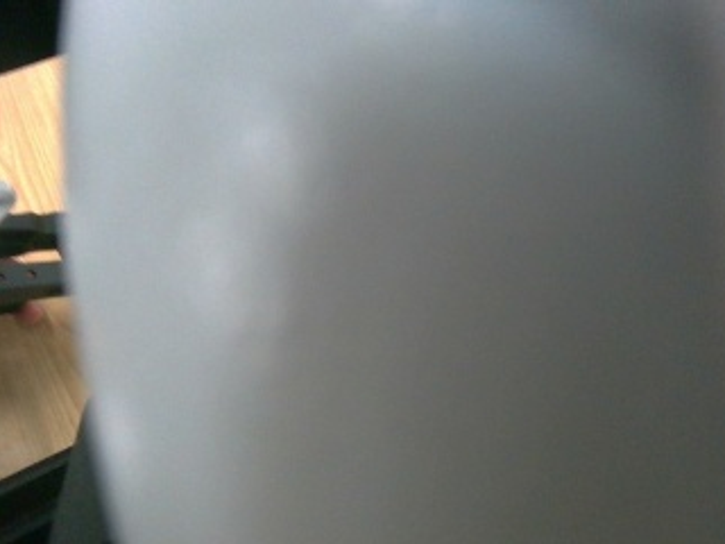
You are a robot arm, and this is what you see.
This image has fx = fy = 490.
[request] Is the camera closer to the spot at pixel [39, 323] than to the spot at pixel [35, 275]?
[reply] No.
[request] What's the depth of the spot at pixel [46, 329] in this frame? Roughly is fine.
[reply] I'd say 244 millimeters.
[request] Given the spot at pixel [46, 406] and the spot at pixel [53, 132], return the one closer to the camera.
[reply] Looks like the spot at pixel [46, 406].
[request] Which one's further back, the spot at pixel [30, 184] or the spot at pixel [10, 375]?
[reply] My answer is the spot at pixel [30, 184].
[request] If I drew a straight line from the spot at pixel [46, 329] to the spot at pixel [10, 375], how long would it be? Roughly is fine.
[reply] About 25 millimeters.
